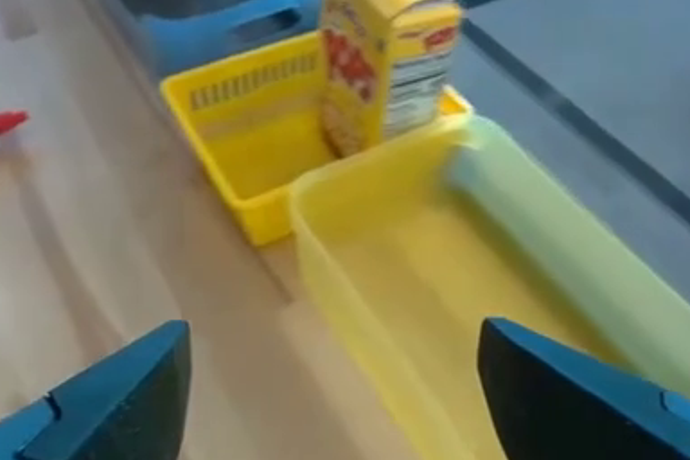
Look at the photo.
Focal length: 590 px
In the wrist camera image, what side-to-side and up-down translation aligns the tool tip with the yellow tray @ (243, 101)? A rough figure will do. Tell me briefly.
Slide 43 millimetres to the left and 13 millimetres up.
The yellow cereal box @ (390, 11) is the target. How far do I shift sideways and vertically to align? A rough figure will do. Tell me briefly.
Jog 35 millimetres to the right and 65 millimetres up.
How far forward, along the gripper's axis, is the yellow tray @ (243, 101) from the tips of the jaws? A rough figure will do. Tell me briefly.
293 millimetres along the approach axis.
